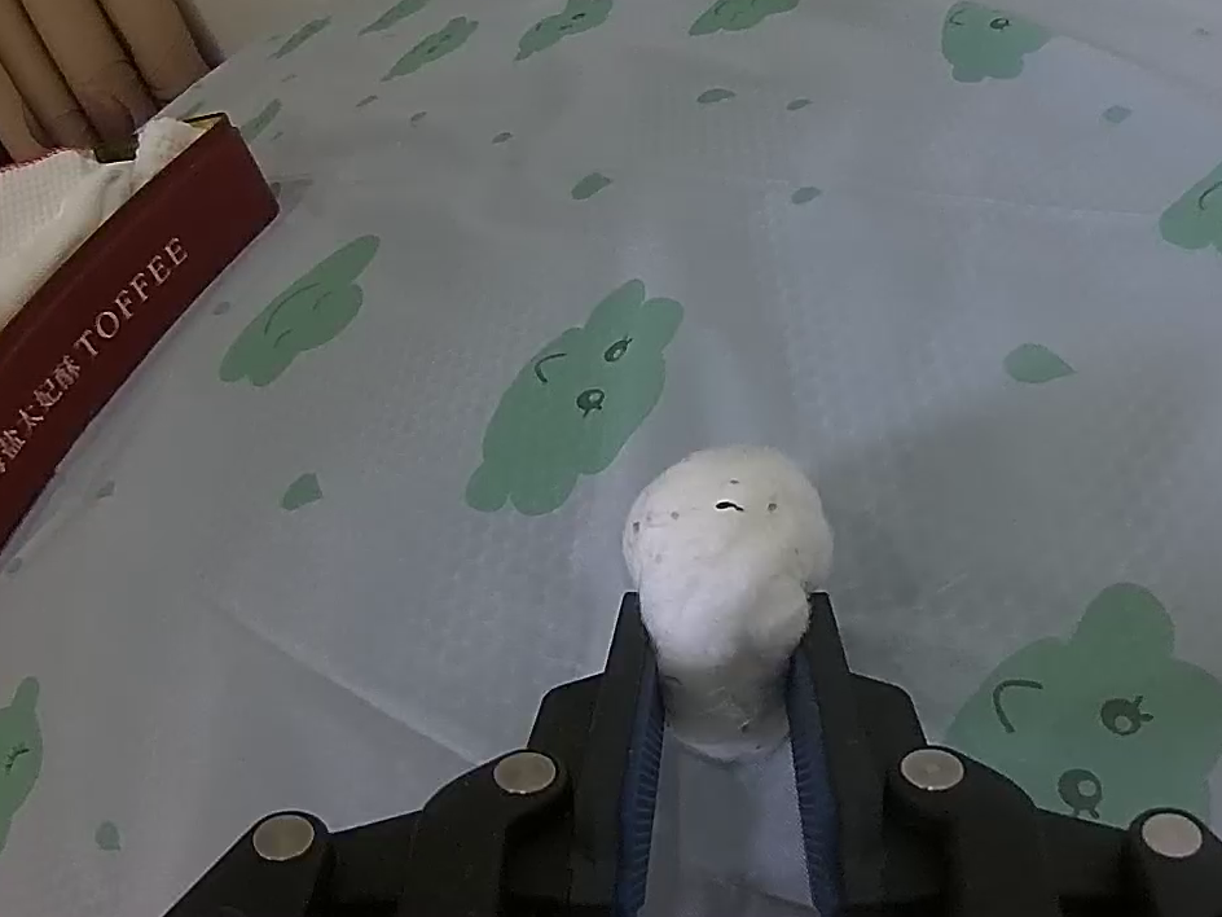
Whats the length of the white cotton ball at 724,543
5 cm
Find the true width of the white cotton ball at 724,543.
3 cm
